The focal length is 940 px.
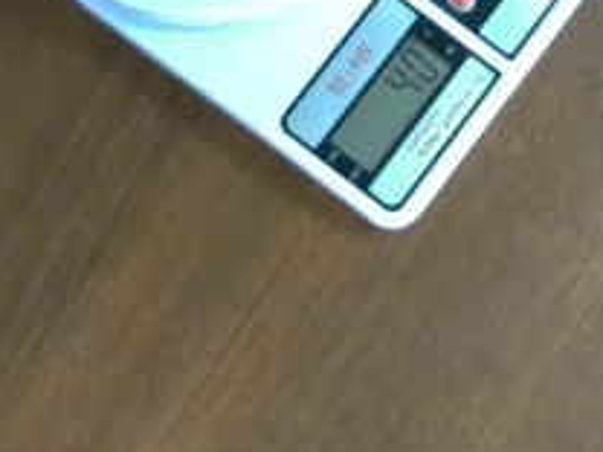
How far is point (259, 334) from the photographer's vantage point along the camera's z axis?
36.2 cm

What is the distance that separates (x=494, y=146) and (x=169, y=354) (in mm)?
149

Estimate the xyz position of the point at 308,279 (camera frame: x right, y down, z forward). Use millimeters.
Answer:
(3, 21, 364)

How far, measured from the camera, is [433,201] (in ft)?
1.195

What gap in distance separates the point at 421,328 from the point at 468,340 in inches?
0.71

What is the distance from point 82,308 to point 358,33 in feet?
0.492

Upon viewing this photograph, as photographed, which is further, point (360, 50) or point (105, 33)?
point (105, 33)

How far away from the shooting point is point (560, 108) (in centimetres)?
36.6

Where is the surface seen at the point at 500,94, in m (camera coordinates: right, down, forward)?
(0.075, -0.050, 0.354)

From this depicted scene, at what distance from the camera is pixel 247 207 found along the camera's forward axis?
0.370 meters

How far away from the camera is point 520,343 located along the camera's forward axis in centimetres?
35.3

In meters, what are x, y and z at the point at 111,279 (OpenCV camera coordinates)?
(-0.074, 0.021, 0.370)

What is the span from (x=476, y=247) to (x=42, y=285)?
6.69 inches

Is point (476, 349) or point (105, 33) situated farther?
point (105, 33)

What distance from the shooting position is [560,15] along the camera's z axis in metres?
0.357

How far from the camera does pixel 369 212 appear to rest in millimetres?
349

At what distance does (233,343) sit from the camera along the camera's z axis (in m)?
0.362

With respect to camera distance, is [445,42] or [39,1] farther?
[39,1]

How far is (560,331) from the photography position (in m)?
0.353

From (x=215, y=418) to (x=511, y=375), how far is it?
0.113 metres

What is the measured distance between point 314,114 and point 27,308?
0.136 meters
